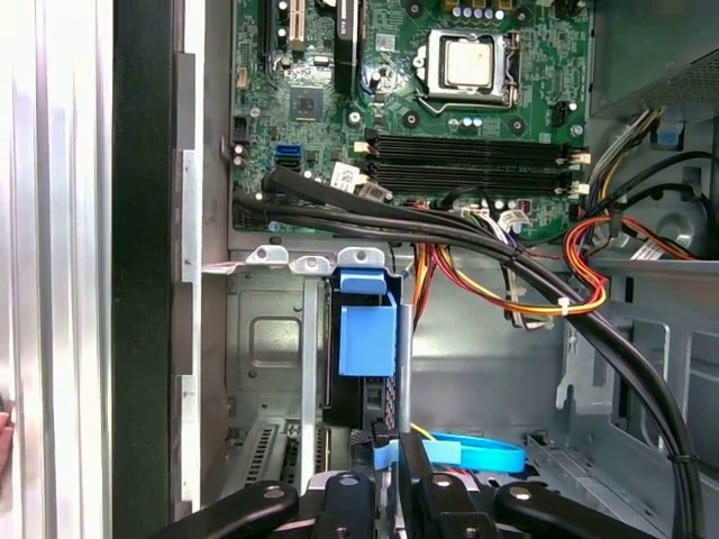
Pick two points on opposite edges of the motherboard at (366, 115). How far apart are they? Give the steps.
Actual size ≈ 24.5 cm
Endpoints: (233, 113), (585, 119)
Apparent size = √((585 - 233)² + (119 - 113)²) = 352 px
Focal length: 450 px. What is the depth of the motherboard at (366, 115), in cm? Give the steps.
Distance from the camera = focal length × actual size / apparent size = 450 × 24.5 / 352 = 31.3 cm
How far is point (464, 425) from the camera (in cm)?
33.3
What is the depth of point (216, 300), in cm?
27.8
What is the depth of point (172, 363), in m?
0.146
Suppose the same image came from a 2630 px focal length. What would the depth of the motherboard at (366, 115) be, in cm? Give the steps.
Distance from the camera = focal length × actual size / apparent size = 2630 × 24.5 / 352 = 183.1 cm
